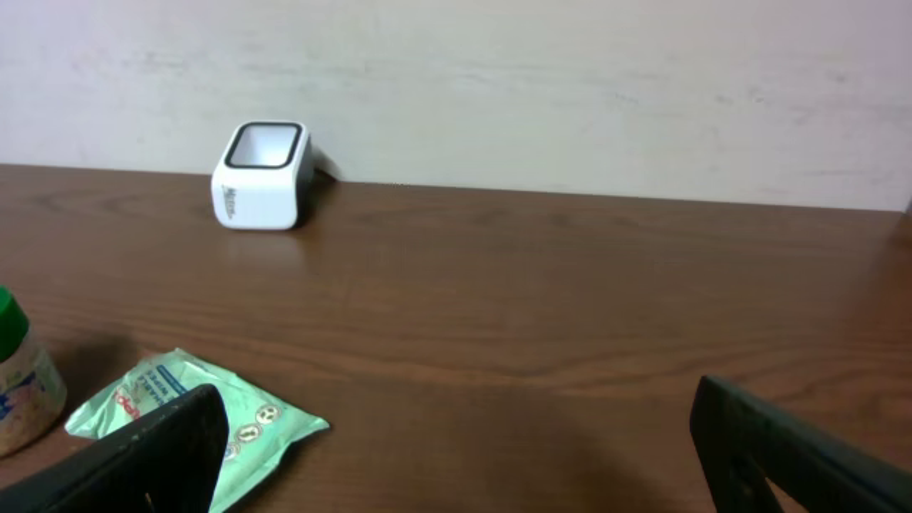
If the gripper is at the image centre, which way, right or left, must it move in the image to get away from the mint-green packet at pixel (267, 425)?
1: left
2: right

2

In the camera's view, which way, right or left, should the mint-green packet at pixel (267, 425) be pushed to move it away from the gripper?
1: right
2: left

2

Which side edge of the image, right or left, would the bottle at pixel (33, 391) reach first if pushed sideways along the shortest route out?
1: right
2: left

2

